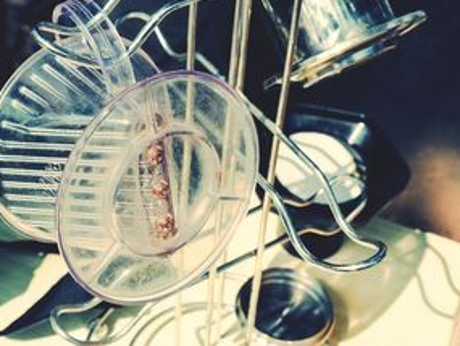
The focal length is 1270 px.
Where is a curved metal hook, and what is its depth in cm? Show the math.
Pixel: (331, 207)
Edge pixels: (242, 96), (359, 269)
Apparent size = sqrt((359 - 242)^2 + (269 - 96)^2) = 209 px
Real size: about 9.7 cm
Depth = focal length * real size / apparent size = 1270 * 9.7 / 209 = 58.9 cm
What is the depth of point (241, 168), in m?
0.578
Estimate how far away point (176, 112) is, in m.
0.561
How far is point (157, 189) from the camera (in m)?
0.572
